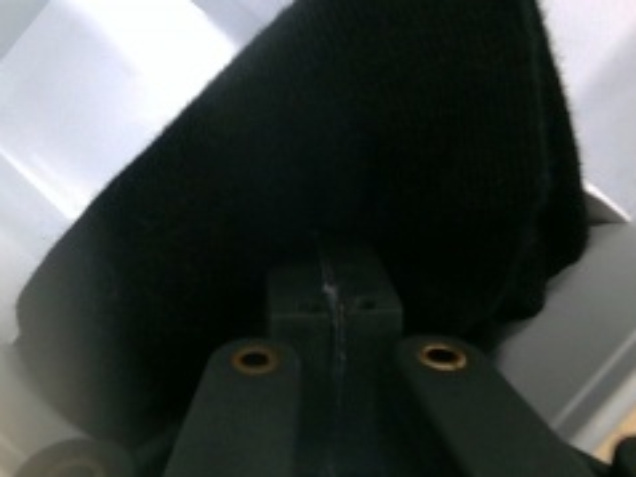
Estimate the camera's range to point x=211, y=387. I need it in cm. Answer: 6.3 cm
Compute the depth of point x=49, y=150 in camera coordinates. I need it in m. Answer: 0.137 m
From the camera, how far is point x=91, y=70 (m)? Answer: 0.136 m
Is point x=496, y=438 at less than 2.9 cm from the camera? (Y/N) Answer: N
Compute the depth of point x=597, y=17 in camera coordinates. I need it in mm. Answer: 144 mm
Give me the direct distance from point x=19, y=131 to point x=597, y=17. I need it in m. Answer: 0.143 m
